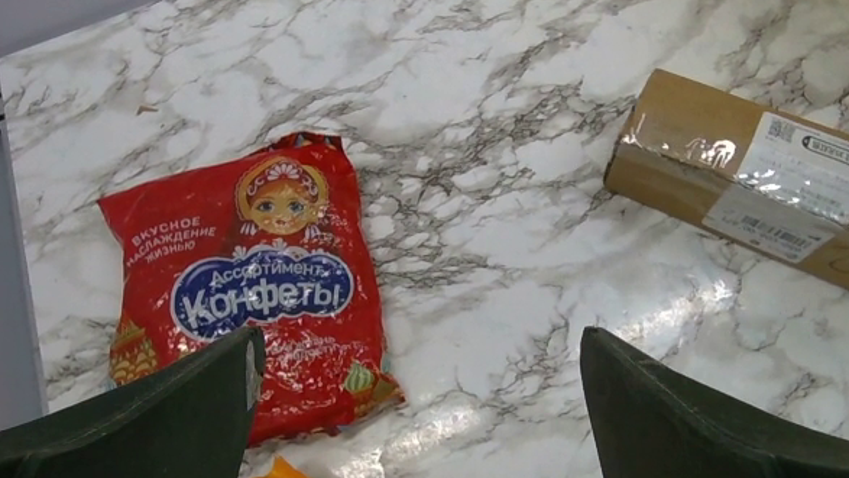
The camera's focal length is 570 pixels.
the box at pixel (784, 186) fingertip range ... 13.3 inches
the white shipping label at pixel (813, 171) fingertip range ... 13.9 inches
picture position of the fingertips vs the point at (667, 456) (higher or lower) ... higher
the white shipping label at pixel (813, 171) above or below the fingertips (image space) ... above
